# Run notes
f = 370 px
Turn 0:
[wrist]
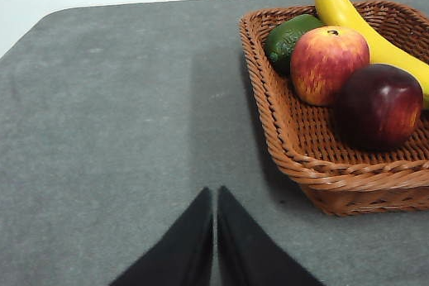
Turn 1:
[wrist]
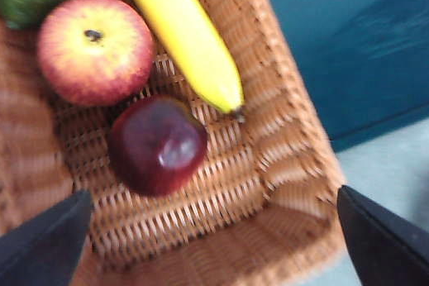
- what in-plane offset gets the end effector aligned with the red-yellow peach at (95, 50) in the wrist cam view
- 7.1 centimetres to the left and 2.6 centimetres up.
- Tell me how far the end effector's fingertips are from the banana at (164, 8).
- 16.9 centimetres.
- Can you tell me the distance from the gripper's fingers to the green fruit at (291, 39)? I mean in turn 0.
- 29.2 centimetres.
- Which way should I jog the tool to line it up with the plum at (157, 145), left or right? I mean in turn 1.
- Left.
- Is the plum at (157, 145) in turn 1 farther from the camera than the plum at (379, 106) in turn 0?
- No.
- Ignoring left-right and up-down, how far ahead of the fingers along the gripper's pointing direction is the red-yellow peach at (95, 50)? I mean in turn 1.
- 11.3 centimetres.
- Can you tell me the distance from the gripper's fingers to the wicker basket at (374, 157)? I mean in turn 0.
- 21.0 centimetres.
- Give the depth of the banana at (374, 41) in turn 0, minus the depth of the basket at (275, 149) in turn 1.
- 10.5 centimetres.
